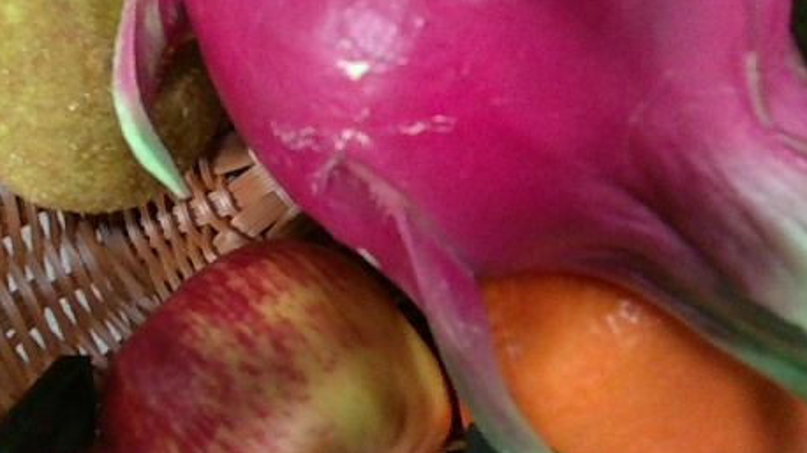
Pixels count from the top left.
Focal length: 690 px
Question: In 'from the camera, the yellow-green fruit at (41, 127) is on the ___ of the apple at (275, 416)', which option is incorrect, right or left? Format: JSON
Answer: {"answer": "right"}

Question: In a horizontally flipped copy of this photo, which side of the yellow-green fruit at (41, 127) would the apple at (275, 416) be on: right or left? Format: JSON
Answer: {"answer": "left"}

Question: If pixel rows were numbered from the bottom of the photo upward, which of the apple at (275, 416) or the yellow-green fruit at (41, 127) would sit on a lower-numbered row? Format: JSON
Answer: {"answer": "the apple"}

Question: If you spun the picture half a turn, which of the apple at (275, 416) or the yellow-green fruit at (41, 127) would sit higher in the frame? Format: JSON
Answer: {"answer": "the apple"}

